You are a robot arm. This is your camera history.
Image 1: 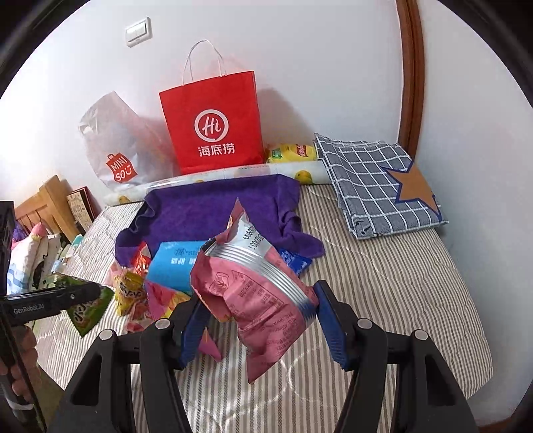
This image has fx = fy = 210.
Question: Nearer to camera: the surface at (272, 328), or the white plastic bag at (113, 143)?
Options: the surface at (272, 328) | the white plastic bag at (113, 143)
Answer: the surface at (272, 328)

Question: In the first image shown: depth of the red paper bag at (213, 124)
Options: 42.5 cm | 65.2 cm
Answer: 42.5 cm

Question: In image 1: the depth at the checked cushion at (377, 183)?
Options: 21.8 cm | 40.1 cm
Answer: 40.1 cm

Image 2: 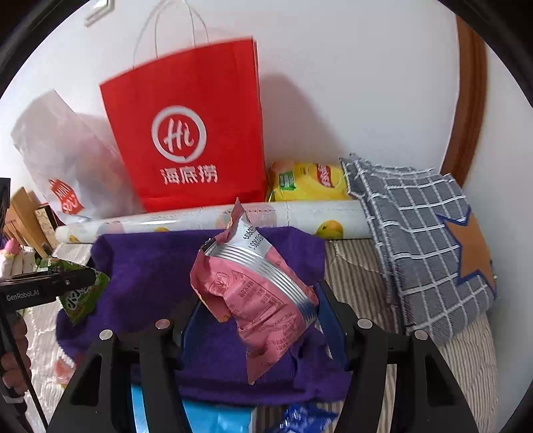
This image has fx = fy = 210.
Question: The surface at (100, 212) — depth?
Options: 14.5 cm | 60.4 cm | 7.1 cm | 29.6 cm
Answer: 29.6 cm

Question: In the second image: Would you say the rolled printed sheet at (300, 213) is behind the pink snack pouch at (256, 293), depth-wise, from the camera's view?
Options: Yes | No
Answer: Yes

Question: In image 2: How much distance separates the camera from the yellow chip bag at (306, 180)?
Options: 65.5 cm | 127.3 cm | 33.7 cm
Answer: 33.7 cm

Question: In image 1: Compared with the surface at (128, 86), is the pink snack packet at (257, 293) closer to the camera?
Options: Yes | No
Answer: Yes

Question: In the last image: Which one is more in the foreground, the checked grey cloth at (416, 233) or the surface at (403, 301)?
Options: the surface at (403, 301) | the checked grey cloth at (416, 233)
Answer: the surface at (403, 301)

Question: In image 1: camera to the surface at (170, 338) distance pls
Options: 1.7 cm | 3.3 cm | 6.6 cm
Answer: 6.6 cm

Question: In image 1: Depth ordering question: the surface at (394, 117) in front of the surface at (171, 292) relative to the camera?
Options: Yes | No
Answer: No

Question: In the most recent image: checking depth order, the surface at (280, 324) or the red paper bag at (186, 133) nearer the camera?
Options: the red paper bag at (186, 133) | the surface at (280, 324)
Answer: the surface at (280, 324)

